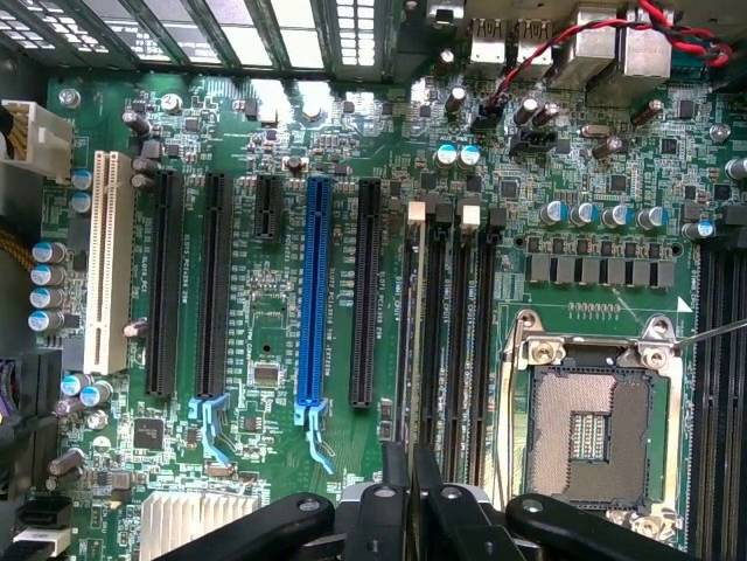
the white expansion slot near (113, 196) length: 3.3 inches
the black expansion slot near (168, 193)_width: 0.4 inches
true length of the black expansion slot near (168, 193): 3.5 inches
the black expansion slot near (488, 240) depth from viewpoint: 7.1 inches
